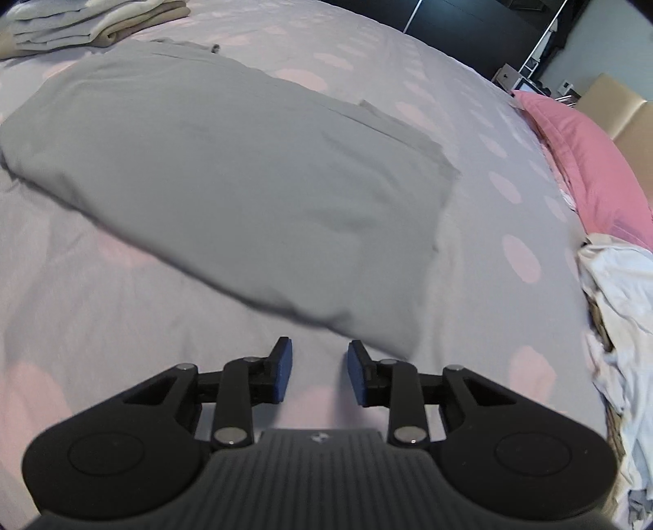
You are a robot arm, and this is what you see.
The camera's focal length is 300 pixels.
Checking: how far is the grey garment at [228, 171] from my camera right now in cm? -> approx. 22.6cm
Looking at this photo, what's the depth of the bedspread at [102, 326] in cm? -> approx. 13.9cm
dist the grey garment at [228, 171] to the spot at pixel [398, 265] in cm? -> approx. 15.3cm
